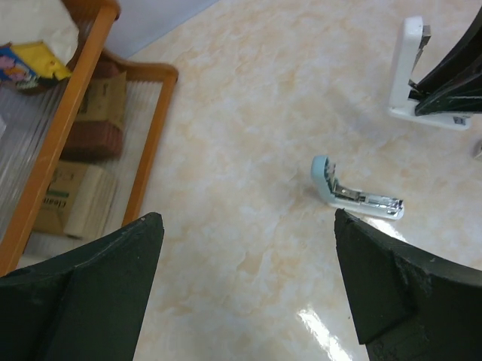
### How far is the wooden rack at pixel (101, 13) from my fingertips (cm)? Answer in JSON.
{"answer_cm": 39.7}

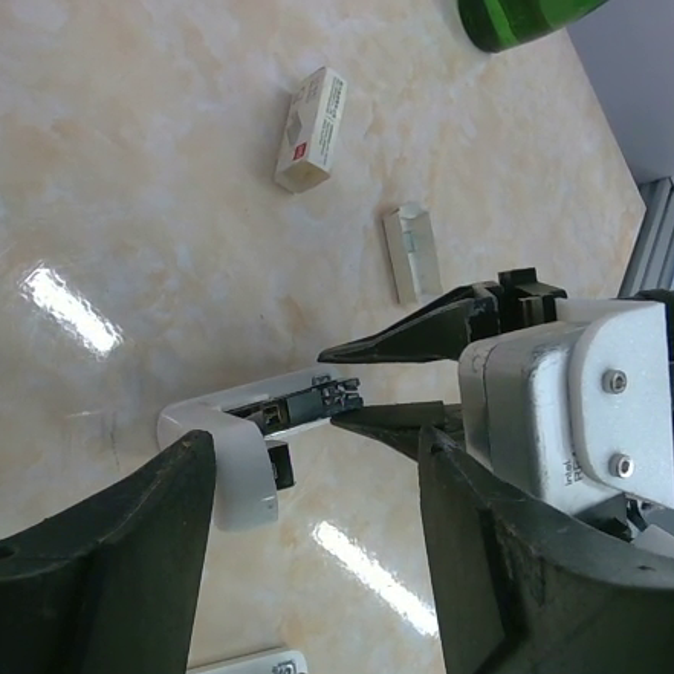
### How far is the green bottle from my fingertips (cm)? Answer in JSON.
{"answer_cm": 40.3}

